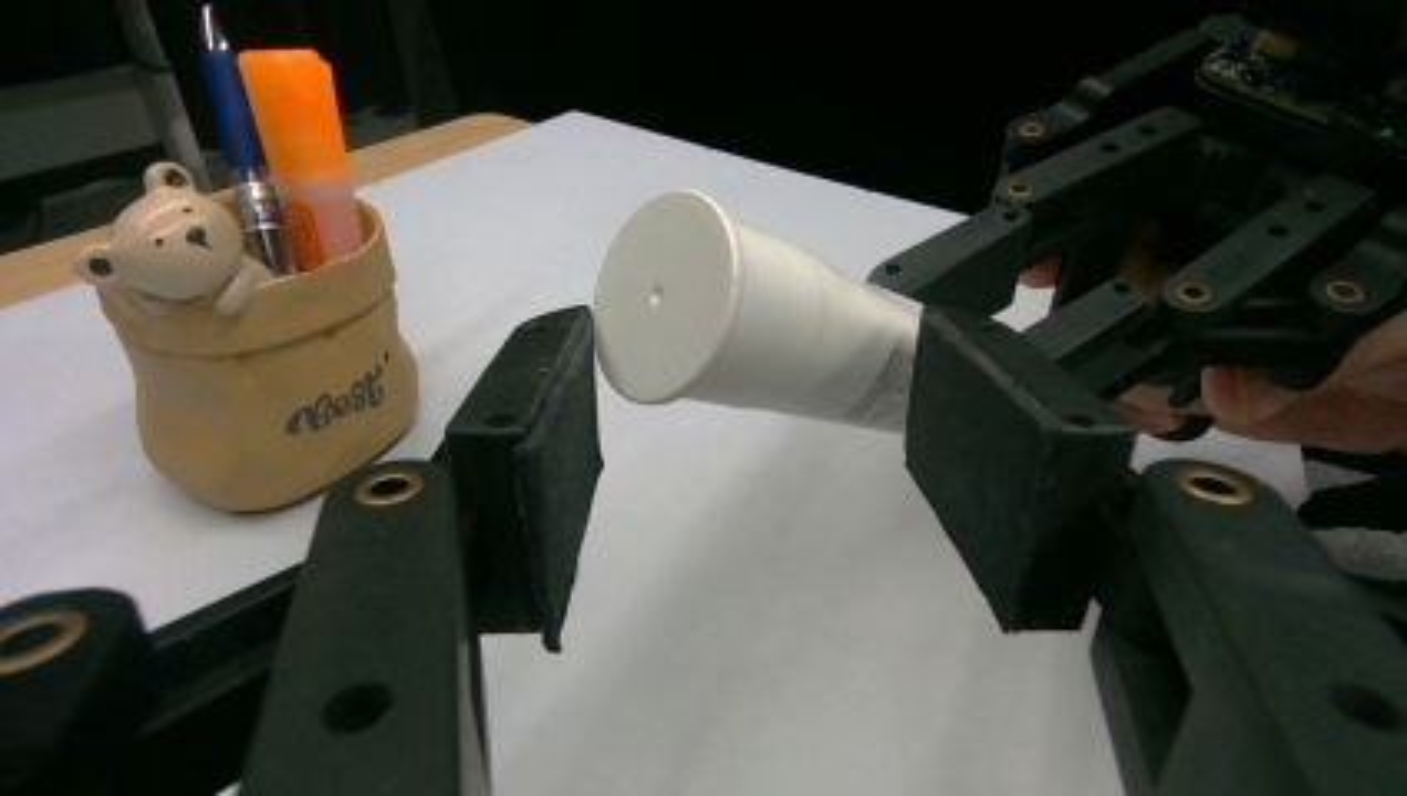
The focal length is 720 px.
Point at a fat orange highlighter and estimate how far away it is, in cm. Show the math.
Position in the image: (290, 91)
Opposite edges: (270, 162), (343, 141)
Span in the image = sqrt((343 - 270)**2 + (162 - 141)**2) = 76 px
Actual span ~ 2.3 cm
Distance = focal length * actual span / span in the image = 720 * 2.3 / 76 = 21.8 cm
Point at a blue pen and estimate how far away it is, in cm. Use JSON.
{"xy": [260, 210], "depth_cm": 22.9}
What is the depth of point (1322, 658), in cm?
4.0
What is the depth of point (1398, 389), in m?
0.149
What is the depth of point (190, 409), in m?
0.205
